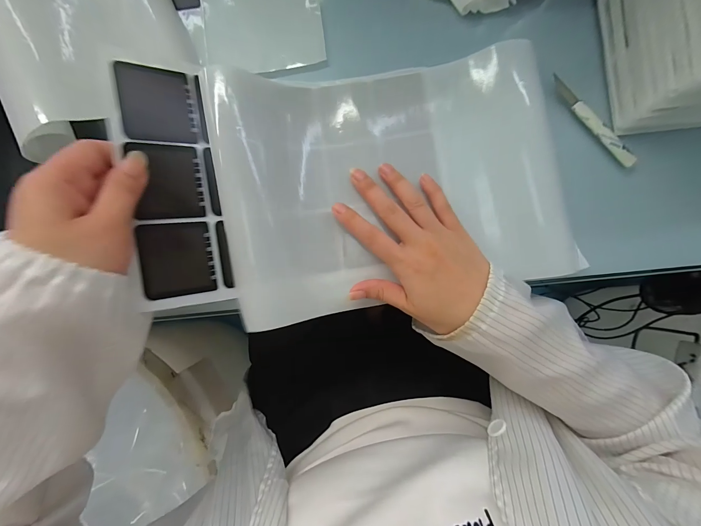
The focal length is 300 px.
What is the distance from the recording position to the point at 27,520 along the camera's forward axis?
207 millimetres

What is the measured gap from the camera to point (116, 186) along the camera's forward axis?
196 mm

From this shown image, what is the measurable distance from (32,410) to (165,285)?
0.095m

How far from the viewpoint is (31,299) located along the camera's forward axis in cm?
15.3

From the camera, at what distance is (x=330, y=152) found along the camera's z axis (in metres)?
0.278

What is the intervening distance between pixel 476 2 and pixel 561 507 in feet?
1.364

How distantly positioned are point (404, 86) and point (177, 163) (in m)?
0.213

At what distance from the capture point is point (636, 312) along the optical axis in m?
0.602

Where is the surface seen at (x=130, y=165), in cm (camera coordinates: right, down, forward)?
(-15.1, -6.7, 20.7)

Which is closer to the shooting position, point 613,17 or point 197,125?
point 197,125

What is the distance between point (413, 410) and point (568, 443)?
139mm

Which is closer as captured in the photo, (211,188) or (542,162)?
(211,188)

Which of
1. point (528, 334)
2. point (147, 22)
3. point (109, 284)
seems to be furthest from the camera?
point (147, 22)

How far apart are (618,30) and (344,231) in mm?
311

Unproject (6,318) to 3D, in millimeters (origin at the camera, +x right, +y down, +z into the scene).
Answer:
(-167, 27, 146)

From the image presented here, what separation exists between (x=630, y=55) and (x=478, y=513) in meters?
0.392

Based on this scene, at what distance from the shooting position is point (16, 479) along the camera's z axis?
17.4cm

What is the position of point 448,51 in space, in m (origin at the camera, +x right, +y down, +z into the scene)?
(0.104, -0.225, 0.320)

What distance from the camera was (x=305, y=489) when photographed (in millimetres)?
245

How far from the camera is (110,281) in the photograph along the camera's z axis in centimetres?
17.9

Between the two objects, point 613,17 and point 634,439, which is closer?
point 634,439

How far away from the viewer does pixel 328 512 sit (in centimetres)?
21.8

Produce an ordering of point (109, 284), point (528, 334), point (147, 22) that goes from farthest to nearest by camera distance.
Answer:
point (147, 22) → point (528, 334) → point (109, 284)
